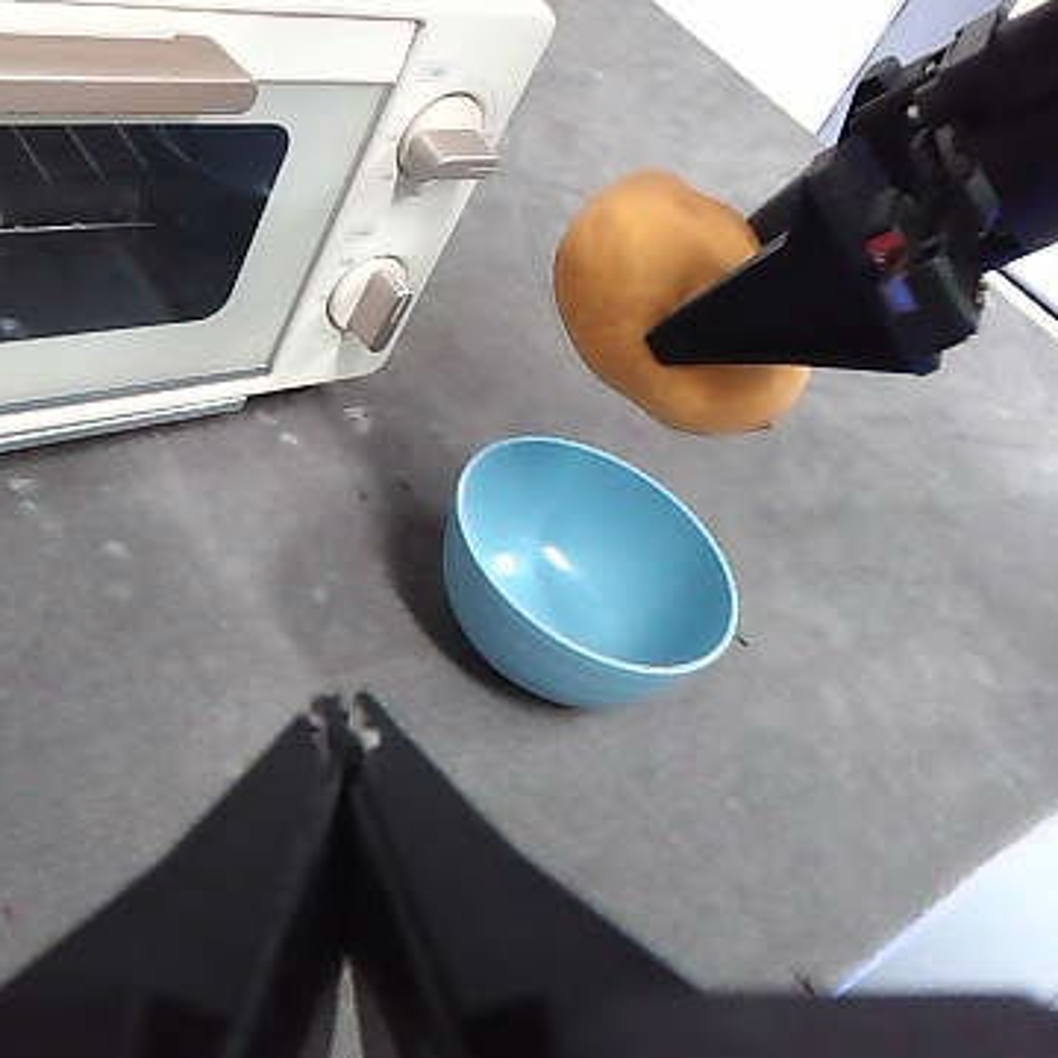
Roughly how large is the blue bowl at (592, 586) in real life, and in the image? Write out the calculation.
Real size: about 11.7 cm
Edges: (445, 571), (730, 571)
Apparent size = 730 - 445 = 285 px
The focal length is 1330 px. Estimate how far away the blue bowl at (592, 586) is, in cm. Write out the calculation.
Distance = focal length * real size / apparent size = 1330 * 11.7 / 285 = 54.6 cm
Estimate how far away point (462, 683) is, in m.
0.518
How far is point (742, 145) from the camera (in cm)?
99.7
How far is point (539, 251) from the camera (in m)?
0.775
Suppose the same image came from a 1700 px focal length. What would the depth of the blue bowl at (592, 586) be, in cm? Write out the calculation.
Distance = focal length * real size / apparent size = 1700 * 11.7 / 285 = 69.8 cm
